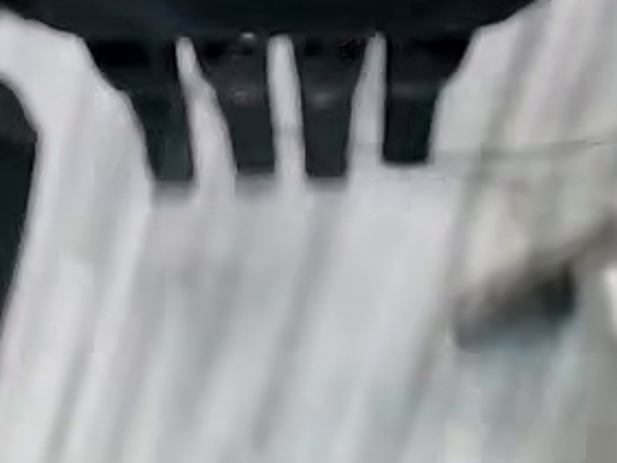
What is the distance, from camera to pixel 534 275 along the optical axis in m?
0.63

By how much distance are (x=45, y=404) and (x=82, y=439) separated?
0.05 m

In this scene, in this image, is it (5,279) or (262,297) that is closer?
(5,279)

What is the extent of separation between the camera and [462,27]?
0.244 feet

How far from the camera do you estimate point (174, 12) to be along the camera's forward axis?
0.07m

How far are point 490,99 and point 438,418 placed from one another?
313 millimetres

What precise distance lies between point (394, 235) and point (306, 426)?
8.35 inches

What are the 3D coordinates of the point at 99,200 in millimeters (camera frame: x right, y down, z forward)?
(-214, -32, 674)

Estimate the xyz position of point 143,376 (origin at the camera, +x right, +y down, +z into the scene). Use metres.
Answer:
(-0.171, 0.149, 0.691)

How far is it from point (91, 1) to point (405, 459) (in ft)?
2.15

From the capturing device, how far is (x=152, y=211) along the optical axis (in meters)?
0.67

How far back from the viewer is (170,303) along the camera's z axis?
2.225ft

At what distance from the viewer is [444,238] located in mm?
644

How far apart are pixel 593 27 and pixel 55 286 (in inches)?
23.23

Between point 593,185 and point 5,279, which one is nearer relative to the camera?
point 5,279

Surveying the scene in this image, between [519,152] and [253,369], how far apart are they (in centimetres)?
33.8

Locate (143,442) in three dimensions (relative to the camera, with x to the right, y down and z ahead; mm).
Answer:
(-172, 218, 698)

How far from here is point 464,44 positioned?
0.10 meters

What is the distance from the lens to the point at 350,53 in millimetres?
108

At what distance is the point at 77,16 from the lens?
7.5cm
